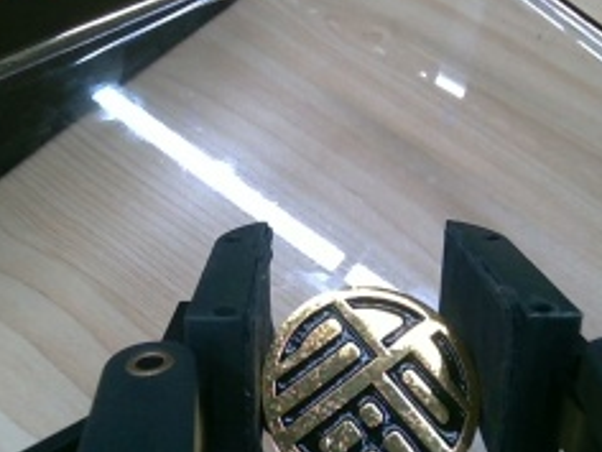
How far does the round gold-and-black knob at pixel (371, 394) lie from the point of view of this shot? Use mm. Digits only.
82
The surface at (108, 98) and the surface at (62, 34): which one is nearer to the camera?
surface at (62, 34)
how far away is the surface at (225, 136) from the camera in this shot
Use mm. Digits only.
219
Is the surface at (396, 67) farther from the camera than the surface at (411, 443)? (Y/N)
Y
